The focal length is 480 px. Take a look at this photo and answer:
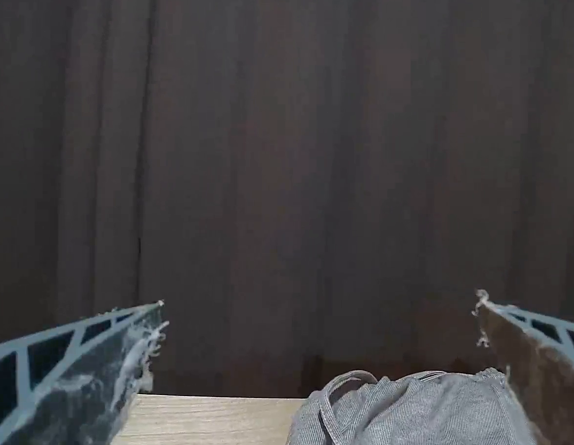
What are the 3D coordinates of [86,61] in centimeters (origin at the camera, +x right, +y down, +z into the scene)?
(-41.7, -32.4, 95.7)

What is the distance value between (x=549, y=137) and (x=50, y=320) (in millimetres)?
1224

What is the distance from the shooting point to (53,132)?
38.73 inches

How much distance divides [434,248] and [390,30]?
0.511 metres

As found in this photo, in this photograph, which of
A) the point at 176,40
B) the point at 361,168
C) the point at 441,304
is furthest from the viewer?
the point at 441,304

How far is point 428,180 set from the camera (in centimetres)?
106.6

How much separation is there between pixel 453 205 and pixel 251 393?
2.160 ft

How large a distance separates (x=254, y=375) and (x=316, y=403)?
804 mm

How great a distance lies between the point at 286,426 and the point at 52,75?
87.5cm

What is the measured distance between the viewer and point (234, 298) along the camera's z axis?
43.53 inches

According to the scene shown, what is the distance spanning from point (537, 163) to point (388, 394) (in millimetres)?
866

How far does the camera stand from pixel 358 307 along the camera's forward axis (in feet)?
3.701

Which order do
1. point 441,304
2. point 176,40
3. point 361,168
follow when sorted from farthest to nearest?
1. point 441,304
2. point 361,168
3. point 176,40

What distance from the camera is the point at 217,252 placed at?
1077mm

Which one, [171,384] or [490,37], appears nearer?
[490,37]

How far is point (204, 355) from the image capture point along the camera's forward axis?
113.2 centimetres

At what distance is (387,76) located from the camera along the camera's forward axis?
1.014 metres

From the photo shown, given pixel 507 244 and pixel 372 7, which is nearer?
pixel 372 7

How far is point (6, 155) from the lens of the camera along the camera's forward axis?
0.987m

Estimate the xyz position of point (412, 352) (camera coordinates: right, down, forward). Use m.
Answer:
(0.305, 0.323, 1.161)

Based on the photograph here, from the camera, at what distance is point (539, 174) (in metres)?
1.062

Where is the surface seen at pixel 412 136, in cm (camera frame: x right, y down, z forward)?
(28.0, -19.2, 104.4)
